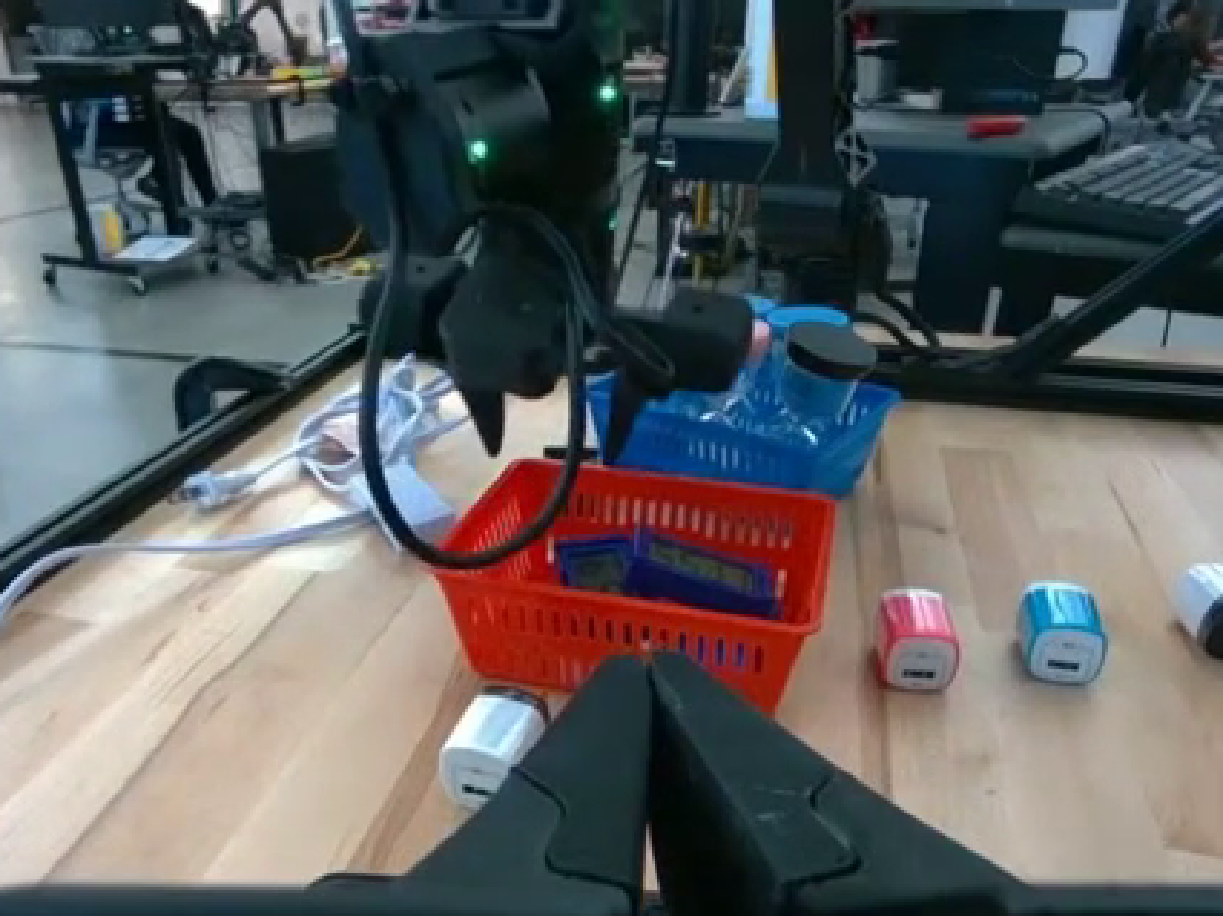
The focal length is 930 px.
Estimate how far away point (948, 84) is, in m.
1.14
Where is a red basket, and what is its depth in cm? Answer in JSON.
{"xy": [538, 627], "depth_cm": 36.4}
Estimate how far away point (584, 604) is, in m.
0.35
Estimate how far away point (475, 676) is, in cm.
39.6
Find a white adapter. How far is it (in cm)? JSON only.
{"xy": [492, 736], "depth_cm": 32.0}
